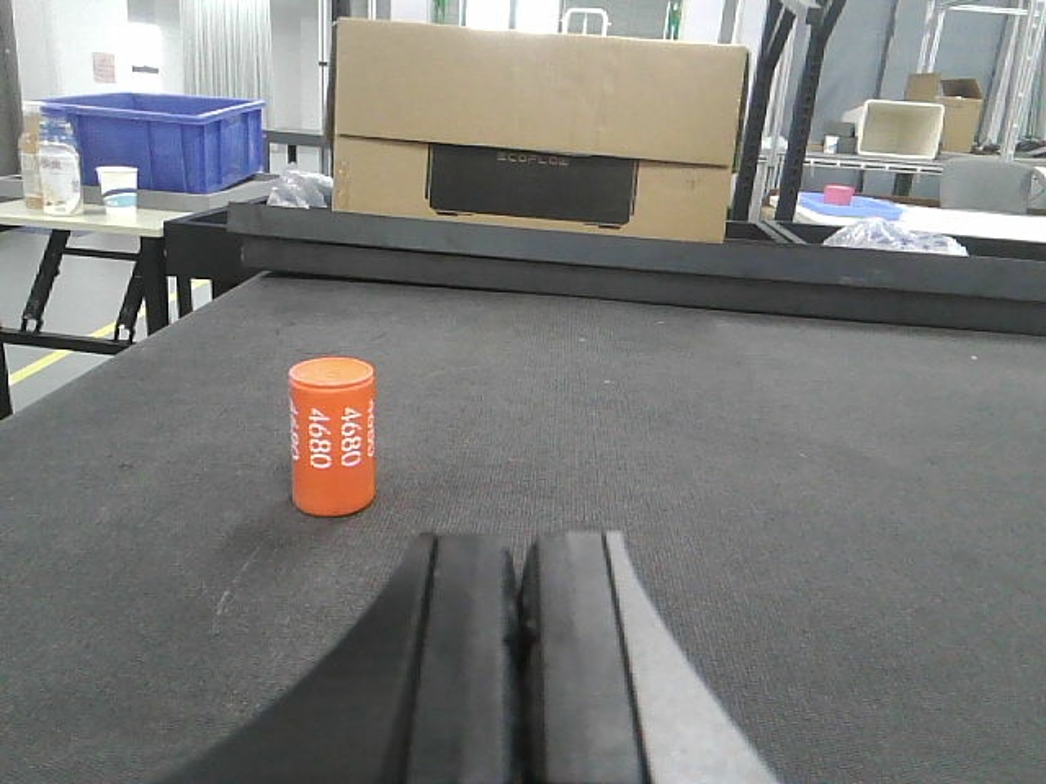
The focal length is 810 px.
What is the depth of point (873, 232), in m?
1.605
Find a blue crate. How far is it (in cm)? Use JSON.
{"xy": [156, 138], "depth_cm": 142.2}
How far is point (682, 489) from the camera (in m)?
0.494
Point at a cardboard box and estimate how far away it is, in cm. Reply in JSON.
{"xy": [540, 123], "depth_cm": 89.1}
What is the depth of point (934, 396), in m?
0.700
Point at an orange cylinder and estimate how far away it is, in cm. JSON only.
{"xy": [330, 435], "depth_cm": 41.5}
